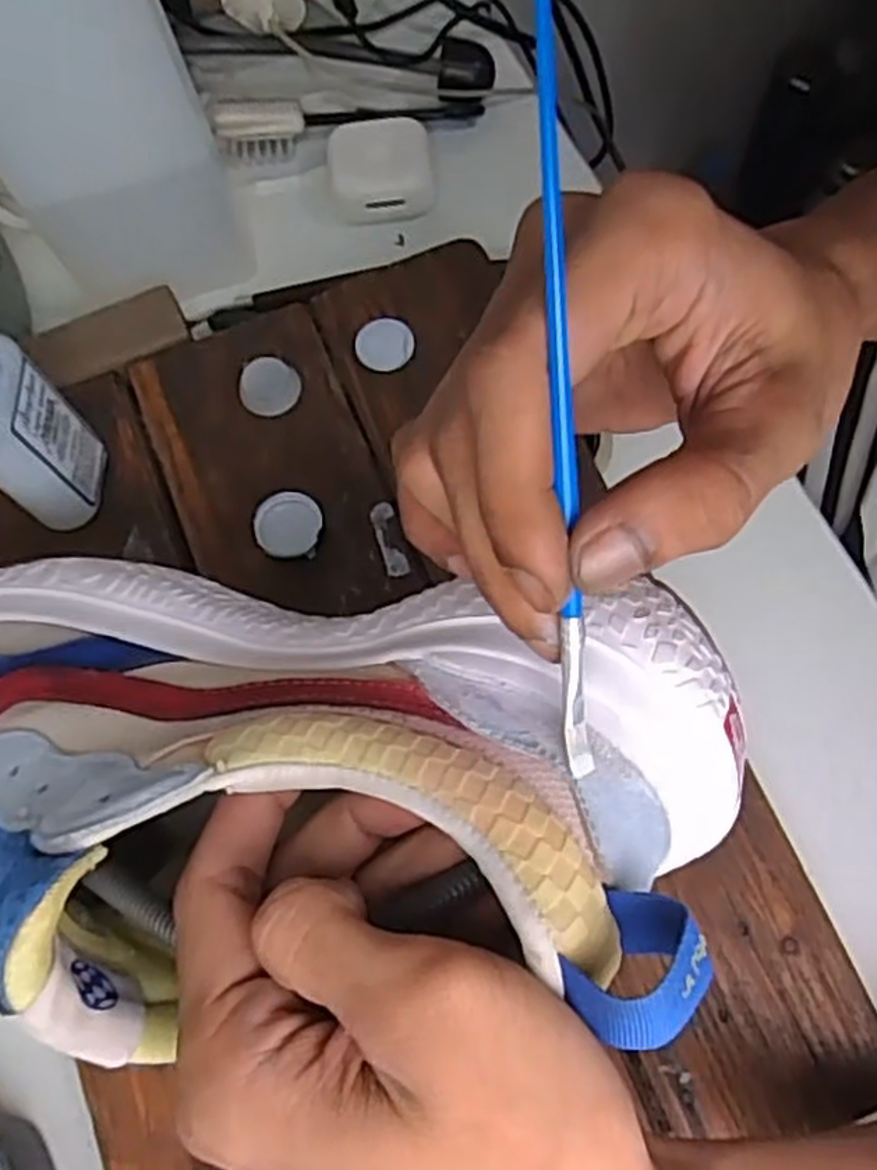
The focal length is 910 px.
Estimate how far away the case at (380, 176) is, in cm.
47.9
